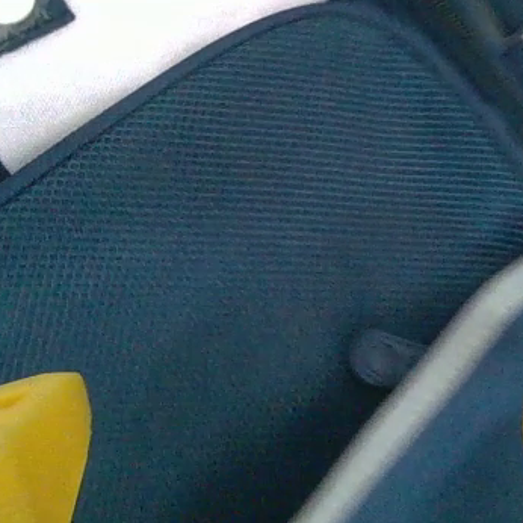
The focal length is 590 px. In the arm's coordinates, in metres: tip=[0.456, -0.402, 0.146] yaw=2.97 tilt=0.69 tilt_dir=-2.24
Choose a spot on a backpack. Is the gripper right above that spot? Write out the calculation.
Backpack: pixel (189, 124)
Where the gripper would land: (222, 358)
Gap right in the picture ~ -0.010 m
Gap up in the picture ~ 0.055 m
Picture right, in the arm's axes = (cos(yaw), sin(yaw)) = (cos(2.97), sin(2.97)) = (-0.985, 0.171)
Picture up, in the arm's axes = (-sin(yaw), cos(yaw)) = (-0.171, -0.985)
Move = gap right * picture right + gap up * picture up = -0.010 * (-0.985, 0.171) + 0.055 * (-0.171, -0.985) = (0.000, -0.056) m
Goal = tip + move = (0.456, -0.402) + (0.000, -0.056) = (0.456, -0.458) m
Distance to move = sqrt(0.000**2 + (-0.056)**2) = 0.056 m
Lined up (within 0.02 m)? 0.056 >= 0.02, so no
